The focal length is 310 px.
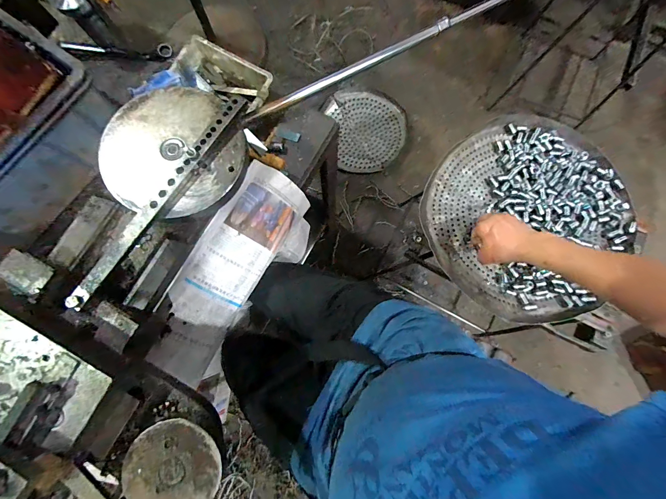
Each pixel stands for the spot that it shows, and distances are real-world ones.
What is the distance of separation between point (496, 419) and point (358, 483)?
0.136 m

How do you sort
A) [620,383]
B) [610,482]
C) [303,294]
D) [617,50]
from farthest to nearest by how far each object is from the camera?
[617,50] → [620,383] → [303,294] → [610,482]

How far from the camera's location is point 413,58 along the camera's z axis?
1403 millimetres

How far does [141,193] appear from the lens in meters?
0.401

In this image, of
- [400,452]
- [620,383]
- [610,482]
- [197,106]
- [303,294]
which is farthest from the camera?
[620,383]

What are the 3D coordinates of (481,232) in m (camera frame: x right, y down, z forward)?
(0.242, -0.028, 0.504)

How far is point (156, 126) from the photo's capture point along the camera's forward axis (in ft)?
1.384

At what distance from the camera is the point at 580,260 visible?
15.01 inches

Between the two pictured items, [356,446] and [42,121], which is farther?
[42,121]

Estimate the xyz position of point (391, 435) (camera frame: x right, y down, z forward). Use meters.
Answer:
(0.054, 0.172, 0.285)

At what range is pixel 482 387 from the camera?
309 millimetres

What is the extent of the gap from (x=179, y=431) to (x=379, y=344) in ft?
0.933

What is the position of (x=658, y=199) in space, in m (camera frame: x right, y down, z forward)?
(1.464, -0.224, 1.391)

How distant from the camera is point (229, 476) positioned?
1086mm

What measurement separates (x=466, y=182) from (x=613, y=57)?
4.665ft

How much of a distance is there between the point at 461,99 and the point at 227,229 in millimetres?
1376

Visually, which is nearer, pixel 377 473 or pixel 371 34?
pixel 377 473

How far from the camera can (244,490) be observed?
1.090 meters

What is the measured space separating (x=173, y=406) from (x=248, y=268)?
8.80 inches

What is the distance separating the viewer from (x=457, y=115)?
1.395 meters

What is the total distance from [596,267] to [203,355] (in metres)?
0.562

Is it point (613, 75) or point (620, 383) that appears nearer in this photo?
point (620, 383)

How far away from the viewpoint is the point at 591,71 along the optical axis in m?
1.393
